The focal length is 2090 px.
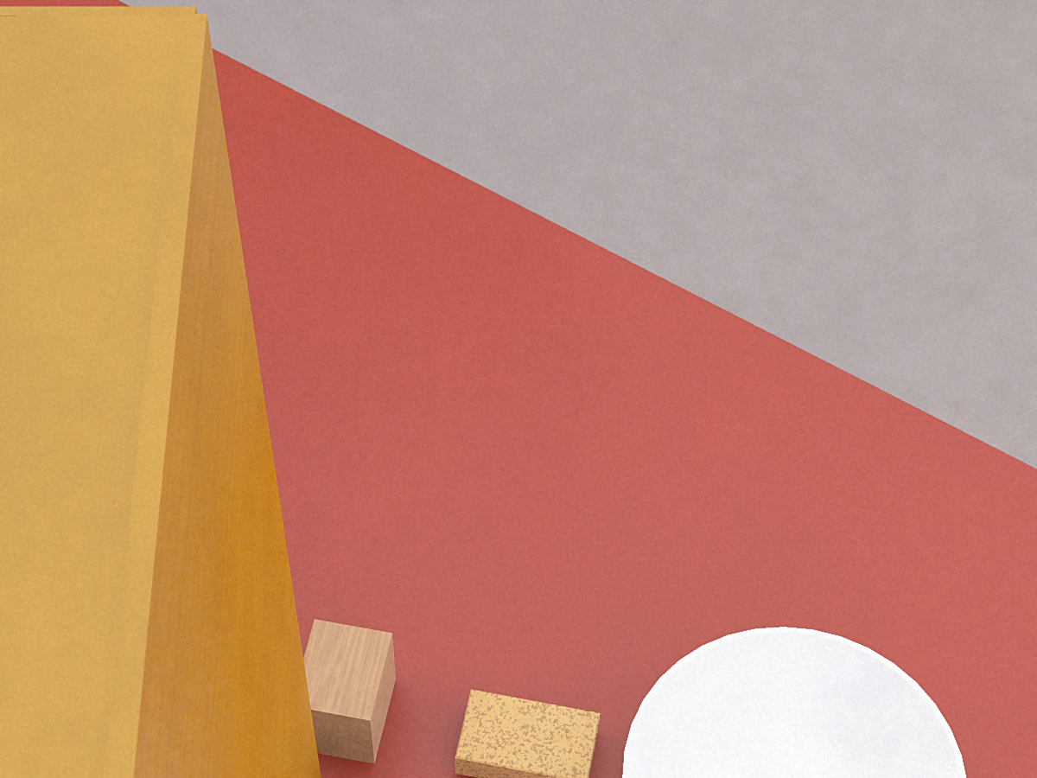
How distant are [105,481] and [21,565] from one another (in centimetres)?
3.0

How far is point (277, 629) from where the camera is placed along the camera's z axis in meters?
0.835

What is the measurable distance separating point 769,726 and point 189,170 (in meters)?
0.606

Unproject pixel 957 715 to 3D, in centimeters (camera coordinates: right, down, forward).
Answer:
(23.3, 17.3, 111.0)

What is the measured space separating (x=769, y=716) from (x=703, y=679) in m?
0.045

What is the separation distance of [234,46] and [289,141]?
1004 millimetres

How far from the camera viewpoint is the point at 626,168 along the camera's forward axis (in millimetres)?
2206

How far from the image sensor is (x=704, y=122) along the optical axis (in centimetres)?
224.4

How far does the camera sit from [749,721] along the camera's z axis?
3.586ft

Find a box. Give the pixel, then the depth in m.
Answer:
[524, 739], 1.076 m

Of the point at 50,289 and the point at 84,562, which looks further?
the point at 50,289

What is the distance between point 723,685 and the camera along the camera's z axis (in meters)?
1.085

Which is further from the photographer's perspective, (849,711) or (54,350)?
(849,711)

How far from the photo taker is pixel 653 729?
1060mm

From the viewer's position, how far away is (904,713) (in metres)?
1.068

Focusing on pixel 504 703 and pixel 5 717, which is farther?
pixel 504 703

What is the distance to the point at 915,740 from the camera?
106.4 cm

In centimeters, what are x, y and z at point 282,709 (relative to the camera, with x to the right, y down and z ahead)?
(-9.6, 13.1, 85.3)
